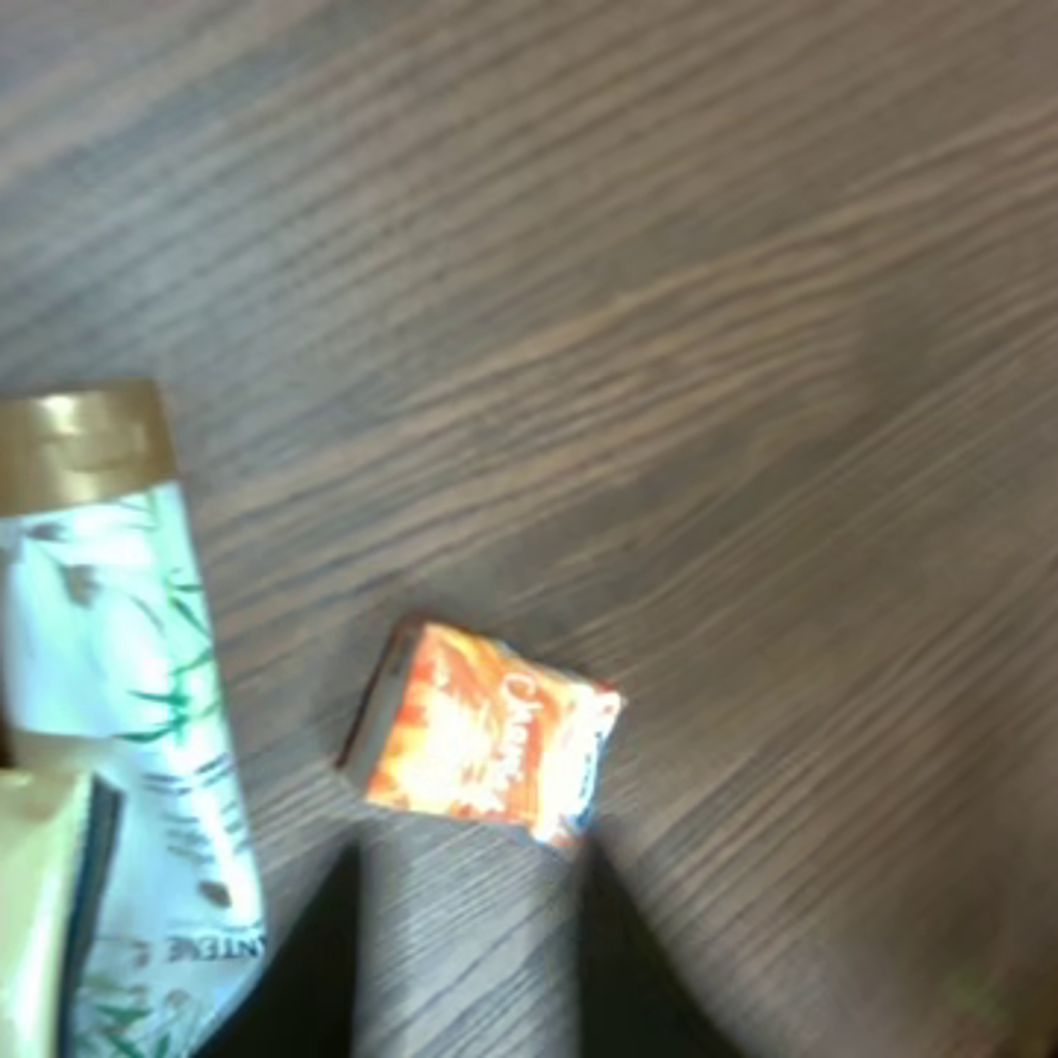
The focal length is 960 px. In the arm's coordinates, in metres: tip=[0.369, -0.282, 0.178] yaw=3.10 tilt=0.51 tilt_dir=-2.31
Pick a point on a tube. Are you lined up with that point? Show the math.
Tube: pixel (69, 454)
Going straight down, the gripper lands at: (225, 604)
Error right in the image ≈ -0.039 m
Error up in the image ≈ 0.041 m
Image right, in the arm's axes = (cos(yaw), sin(yaw)) = (cos(3.10), sin(3.10)) = (-0.999, 0.042)
Image up, in the arm's axes = (-sin(yaw), cos(yaw)) = (-0.042, -0.999)
Move = error right · image right + error up · image up = -0.039 · (-0.999, 0.042) + 0.041 · (-0.042, -0.999) = (0.037, -0.043) m
New position = tip + move = (0.369, -0.282) + (0.037, -0.043) = (0.406, -0.325) m
Length of the move = √(0.037² + (-0.043)²) = 0.057 m
Lined up (within 0.02 m)? 0.057 ≥ 0.02, so no
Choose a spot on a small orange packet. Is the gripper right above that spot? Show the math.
Small orange packet: pixel (486, 724)
Going straight down, the gripper lands at: (225, 604)
Error right in the image ≈ 0.068 m
Error up in the image ≈ -0.032 m
Image right, in the arm's axes = (cos(yaw), sin(yaw)) = (cos(3.10), sin(3.10)) = (-0.999, 0.042)
Image up, in the arm's axes = (-sin(yaw), cos(yaw)) = (-0.042, -0.999)
Move = error right · image right + error up · image up = 0.068 · (-0.999, 0.042) + (-0.032) · (-0.042, -0.999) = (-0.067, 0.035) m
New position = tip + move = (0.369, -0.282) + (-0.067, 0.035) = (0.302, -0.247) m
Length of the move = √((-0.067)² + 0.035²) = 0.076 m
Lined up (within 0.02 m)? 0.076 ≥ 0.02, so no
